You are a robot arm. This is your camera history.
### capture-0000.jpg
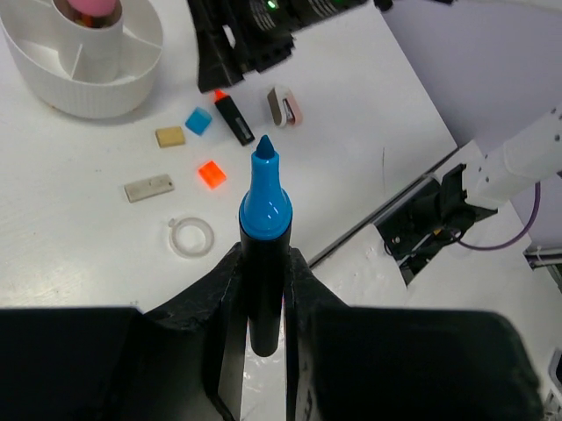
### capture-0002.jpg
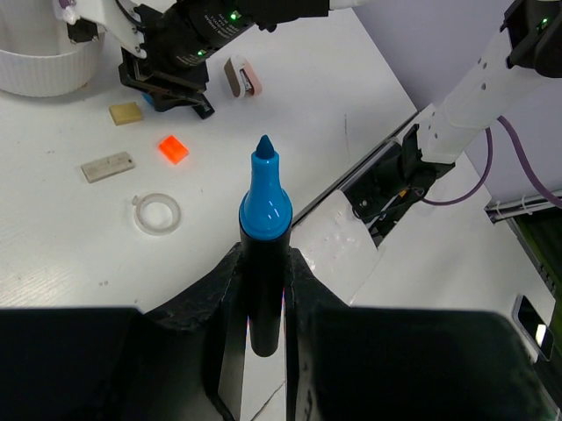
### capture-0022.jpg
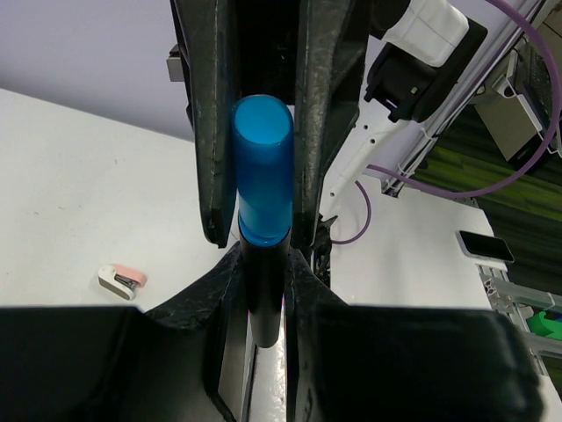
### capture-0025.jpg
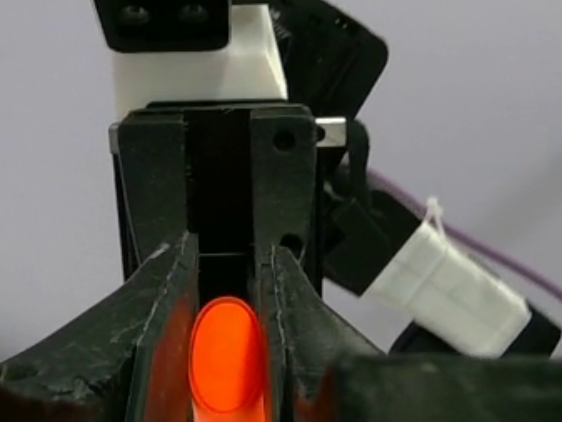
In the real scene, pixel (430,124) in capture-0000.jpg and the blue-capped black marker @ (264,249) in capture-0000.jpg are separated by seventy-three centimetres, point to point.
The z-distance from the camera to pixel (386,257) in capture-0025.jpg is thirty-six centimetres.
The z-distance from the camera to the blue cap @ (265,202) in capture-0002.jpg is ten centimetres.
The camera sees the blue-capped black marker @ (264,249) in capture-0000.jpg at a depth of eleven centimetres.
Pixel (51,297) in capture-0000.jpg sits thirty-five centimetres from the camera.
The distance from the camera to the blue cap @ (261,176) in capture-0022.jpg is nine centimetres.
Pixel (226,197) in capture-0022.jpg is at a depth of eight centimetres.
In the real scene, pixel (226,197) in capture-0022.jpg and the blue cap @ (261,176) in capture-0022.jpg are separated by one centimetre, point to point.
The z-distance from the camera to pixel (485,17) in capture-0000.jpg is sixty-five centimetres.
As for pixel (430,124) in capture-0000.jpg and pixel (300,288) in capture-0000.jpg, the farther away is pixel (430,124) in capture-0000.jpg.
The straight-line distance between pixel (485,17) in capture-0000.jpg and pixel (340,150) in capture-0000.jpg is forty centimetres.
